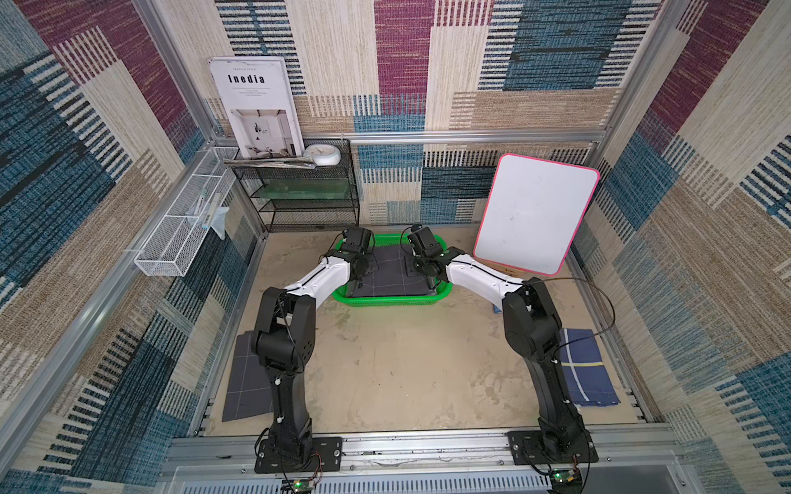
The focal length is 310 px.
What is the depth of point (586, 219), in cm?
110.8
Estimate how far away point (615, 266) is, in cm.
96.4
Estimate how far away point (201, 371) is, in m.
0.89
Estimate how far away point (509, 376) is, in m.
0.87
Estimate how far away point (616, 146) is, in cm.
94.3
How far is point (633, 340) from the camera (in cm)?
90.1
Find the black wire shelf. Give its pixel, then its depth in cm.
(323, 198), 94.8 cm
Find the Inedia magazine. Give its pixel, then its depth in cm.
(267, 126), 84.6 cm
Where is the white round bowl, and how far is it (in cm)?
(322, 154), 91.0 cm
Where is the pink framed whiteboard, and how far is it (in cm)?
(536, 206), 94.0 cm
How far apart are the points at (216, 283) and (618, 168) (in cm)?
127.2
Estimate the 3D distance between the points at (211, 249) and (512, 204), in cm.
92.5
